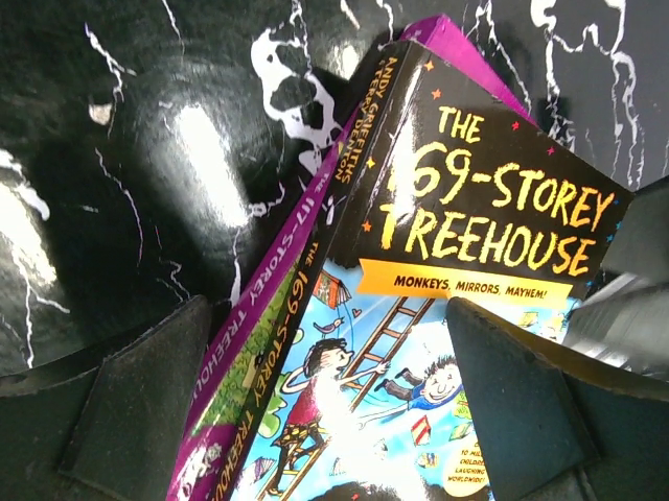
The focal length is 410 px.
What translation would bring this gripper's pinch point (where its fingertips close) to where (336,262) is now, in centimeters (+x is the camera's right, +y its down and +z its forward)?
(0.2, -1.7, -2.4)

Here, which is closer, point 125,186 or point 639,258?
point 125,186

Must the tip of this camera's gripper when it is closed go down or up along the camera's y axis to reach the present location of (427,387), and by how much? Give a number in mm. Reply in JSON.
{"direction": "down", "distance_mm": 33}

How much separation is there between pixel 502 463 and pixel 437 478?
0.283ft

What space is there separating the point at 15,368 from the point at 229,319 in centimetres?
6.9

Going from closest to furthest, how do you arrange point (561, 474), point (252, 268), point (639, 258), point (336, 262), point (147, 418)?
point (561, 474) < point (147, 418) < point (336, 262) < point (252, 268) < point (639, 258)

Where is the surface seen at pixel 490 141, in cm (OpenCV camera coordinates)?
(5.1, -3.8, 13.5)

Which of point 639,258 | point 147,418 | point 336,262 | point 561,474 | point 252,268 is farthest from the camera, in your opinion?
point 639,258

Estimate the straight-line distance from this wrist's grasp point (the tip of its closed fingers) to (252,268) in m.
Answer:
0.034

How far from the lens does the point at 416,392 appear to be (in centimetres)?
15.6

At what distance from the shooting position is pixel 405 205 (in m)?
0.128

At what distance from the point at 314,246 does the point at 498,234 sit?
2.70 inches

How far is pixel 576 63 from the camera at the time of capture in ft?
0.654

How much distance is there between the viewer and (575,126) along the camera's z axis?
212 mm

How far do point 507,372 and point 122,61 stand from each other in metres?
0.138

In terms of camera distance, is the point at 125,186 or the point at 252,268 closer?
the point at 125,186

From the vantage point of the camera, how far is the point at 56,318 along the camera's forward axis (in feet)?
0.434

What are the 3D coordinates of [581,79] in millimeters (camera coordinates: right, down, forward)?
(124, -89, 204)

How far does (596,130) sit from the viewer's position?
22.1 centimetres

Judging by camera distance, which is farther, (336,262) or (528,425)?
(336,262)

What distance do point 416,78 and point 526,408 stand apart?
0.092m

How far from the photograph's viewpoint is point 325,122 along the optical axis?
0.499 feet

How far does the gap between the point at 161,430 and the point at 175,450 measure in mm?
14

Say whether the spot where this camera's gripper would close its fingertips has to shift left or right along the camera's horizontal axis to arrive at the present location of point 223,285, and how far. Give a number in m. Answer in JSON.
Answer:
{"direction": "left", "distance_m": 0.041}

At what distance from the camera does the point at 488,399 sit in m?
0.112

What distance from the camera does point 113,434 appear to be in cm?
8.3

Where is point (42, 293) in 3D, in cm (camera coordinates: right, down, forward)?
(-9.3, 1.3, 12.8)
